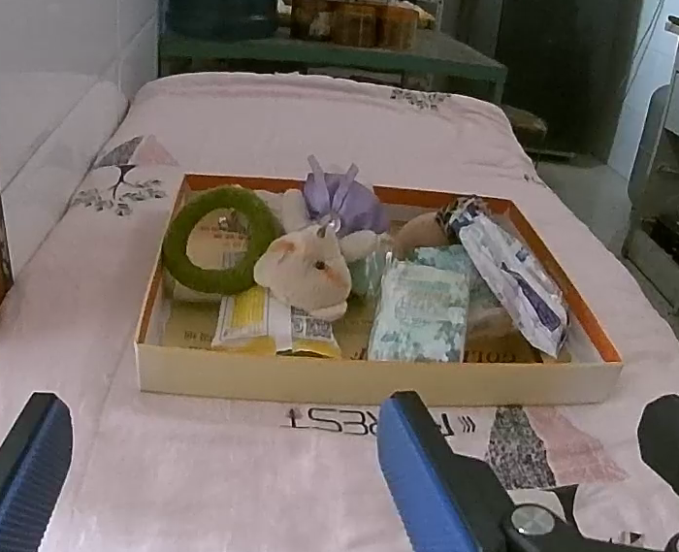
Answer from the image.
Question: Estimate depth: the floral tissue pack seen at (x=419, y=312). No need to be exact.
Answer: About 35 centimeters.

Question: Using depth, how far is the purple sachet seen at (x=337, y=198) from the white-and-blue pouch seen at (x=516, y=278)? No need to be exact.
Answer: About 13 centimeters.

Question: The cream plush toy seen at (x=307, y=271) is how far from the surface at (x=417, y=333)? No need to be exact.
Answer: About 7 centimeters.

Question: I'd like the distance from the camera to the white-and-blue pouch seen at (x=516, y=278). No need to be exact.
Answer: About 37 centimeters.

